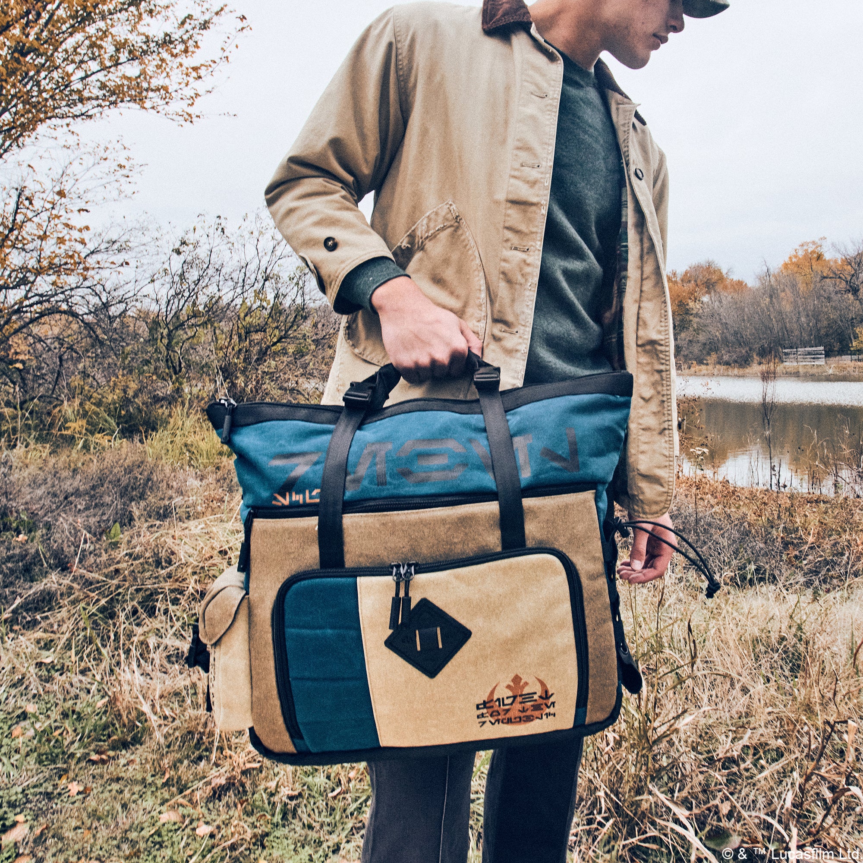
> distance camera point (426, 341)
Answer in centimetres.
68.2 centimetres
> Checking: how far is the black drawstring cord at (694, 562) from my camera right now? Answer in centimetres.
83.3 centimetres
> If you measured from the camera, would point (455, 64) or the bag front pocket at (430, 651) be closer?
the bag front pocket at (430, 651)
> Using depth, how far is the black drawstring cord at (694, 562) from the jacket cuff at (364, 284)? Answer in centimetres.
51.9 centimetres
> From the viewpoint of this shot, is the jacket cuff at (364, 284) under 50 centimetres away? Yes or no?
no
> Quick check: how far is the black bag trim at (410, 406) from point (455, 64)? Answer in centimetres.
40.4 centimetres
> Tell me how far into the scene the black bag trim at (410, 406) sits, measured from the camera. Answer in centimetres.
68.4 centimetres
